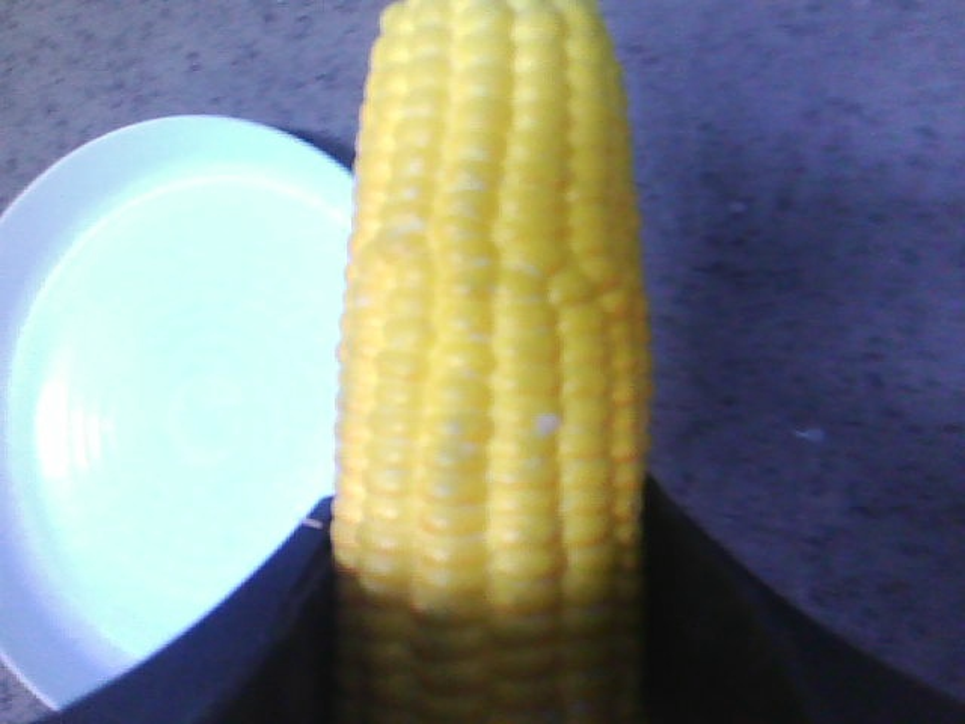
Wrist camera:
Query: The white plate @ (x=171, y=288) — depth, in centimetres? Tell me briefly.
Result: It's about 24.2 centimetres away.
